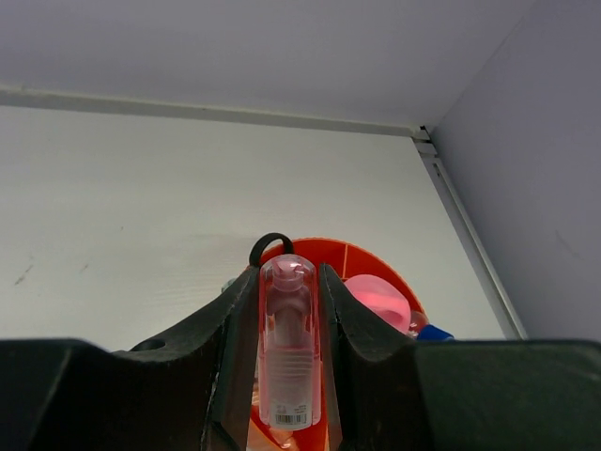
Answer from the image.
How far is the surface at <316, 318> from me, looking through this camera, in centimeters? ~14.8 cm.
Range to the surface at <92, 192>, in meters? ~0.341 m.
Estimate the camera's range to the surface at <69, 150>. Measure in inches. ~14.0 in.
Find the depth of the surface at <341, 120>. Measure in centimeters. ~52.9 cm.
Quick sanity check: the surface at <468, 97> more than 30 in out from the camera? No.
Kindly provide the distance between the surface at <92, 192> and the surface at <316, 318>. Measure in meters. ~0.286 m.
